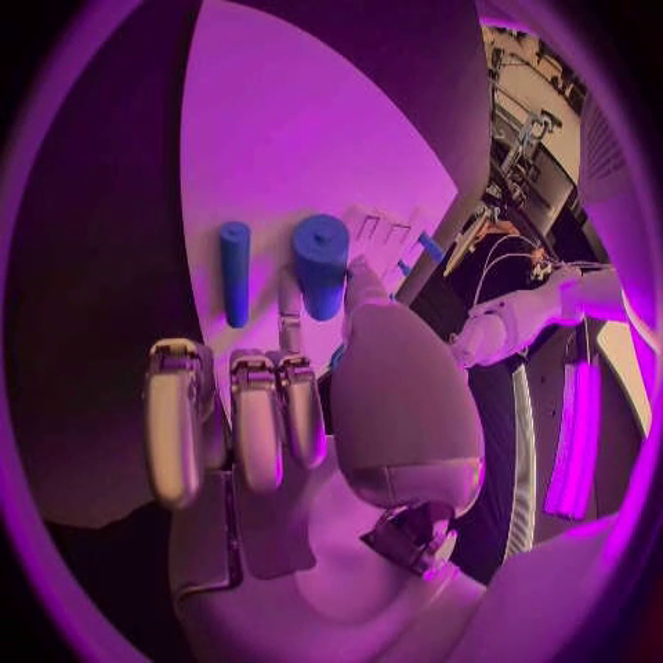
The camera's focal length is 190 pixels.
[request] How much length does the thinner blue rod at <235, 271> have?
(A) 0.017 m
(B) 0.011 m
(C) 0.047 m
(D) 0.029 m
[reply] C
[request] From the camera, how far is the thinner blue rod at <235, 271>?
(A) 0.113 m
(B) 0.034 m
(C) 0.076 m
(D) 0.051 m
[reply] C
